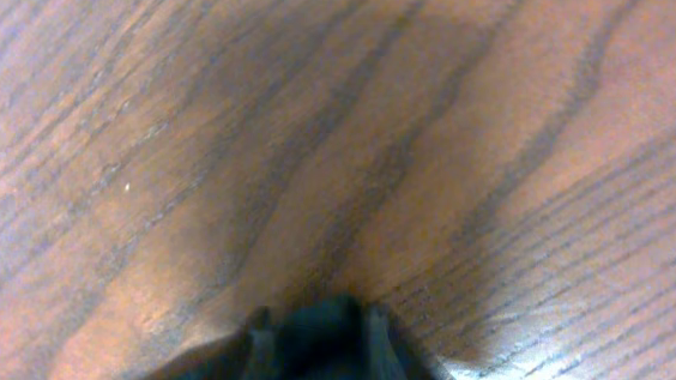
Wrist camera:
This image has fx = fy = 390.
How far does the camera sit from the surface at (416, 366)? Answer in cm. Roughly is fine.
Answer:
approx. 7 centimeters
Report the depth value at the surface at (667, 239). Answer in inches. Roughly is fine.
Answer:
approx. 3 inches
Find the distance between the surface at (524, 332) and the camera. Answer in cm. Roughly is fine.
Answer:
approx. 9 centimeters
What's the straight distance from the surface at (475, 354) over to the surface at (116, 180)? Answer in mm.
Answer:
approx. 104 millimeters
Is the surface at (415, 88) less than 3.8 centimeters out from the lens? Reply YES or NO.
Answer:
NO
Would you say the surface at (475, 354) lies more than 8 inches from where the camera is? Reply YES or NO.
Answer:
NO
